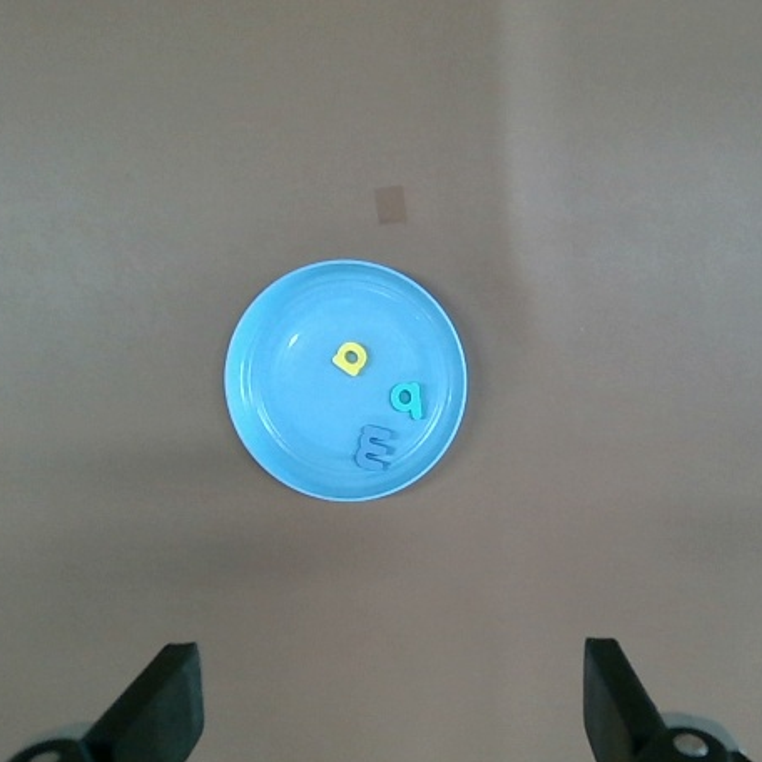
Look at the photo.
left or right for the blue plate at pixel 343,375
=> left
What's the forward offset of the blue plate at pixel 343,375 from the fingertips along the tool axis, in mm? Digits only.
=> 390
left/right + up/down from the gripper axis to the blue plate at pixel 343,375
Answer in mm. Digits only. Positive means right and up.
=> [-69, 56]
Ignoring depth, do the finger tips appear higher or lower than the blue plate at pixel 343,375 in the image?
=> lower
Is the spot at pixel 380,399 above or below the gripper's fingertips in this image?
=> above
